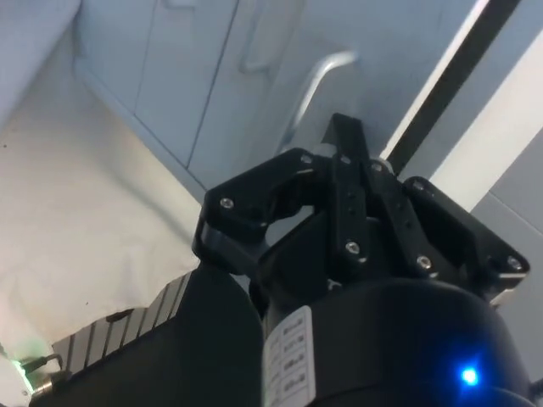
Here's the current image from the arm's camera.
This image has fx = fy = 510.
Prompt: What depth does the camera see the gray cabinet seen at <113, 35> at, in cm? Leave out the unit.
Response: 43.7

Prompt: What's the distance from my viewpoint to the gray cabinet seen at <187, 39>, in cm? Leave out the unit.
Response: 37.5

